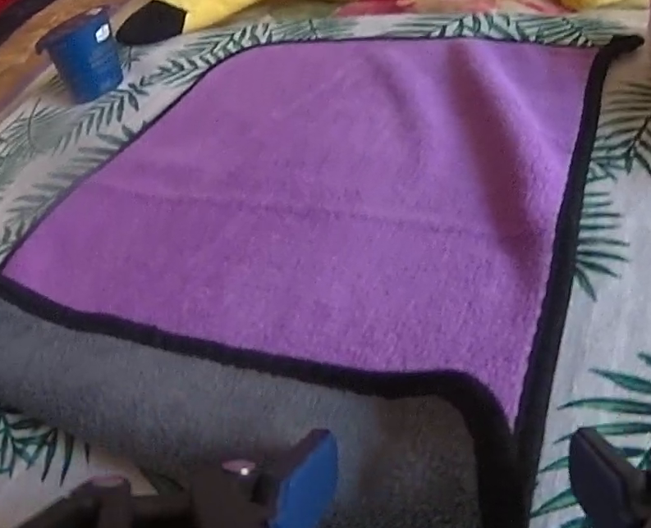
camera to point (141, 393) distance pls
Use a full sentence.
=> Along the camera's viewing axis, point (141, 393) is 19.9 cm out.
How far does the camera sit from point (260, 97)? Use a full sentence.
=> The distance between the lens and point (260, 97) is 37.2 cm.
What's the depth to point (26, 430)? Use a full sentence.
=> In camera coordinates, point (26, 430) has a depth of 22.4 cm.
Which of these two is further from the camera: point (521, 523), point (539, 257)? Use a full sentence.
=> Ranking point (521, 523) and point (539, 257) by depth, the farther comes out as point (539, 257).
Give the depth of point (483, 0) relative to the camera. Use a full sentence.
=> The depth of point (483, 0) is 47.5 cm.
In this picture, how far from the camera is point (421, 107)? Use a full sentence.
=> The camera is separated from point (421, 107) by 31.1 cm.
